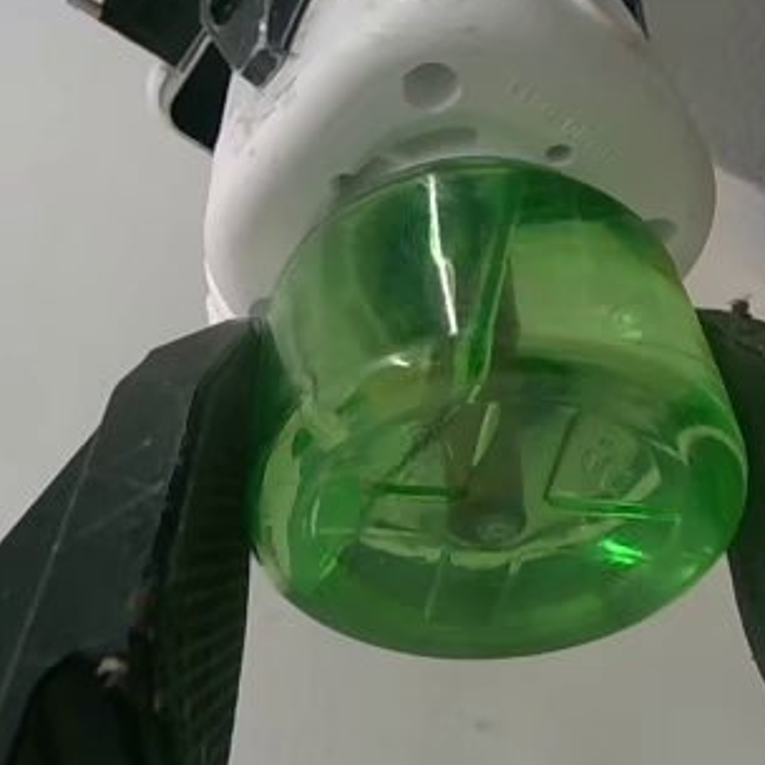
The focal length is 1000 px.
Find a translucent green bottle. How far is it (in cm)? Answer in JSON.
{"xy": [504, 466], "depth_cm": 8.3}
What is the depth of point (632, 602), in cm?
9.0
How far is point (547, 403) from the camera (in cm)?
7.9
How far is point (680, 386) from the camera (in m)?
0.079
